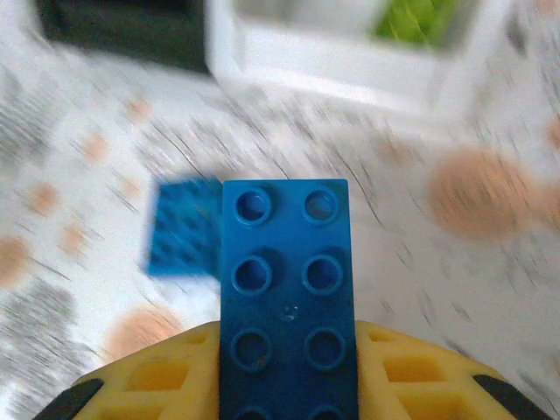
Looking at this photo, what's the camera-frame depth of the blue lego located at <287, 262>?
80mm

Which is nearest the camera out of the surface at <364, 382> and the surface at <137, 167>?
The surface at <364, 382>

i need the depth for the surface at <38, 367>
168mm

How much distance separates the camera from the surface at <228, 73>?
170mm

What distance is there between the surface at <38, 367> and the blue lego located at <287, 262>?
165mm

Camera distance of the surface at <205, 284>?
167mm

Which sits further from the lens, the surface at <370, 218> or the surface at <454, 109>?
The surface at <370, 218>

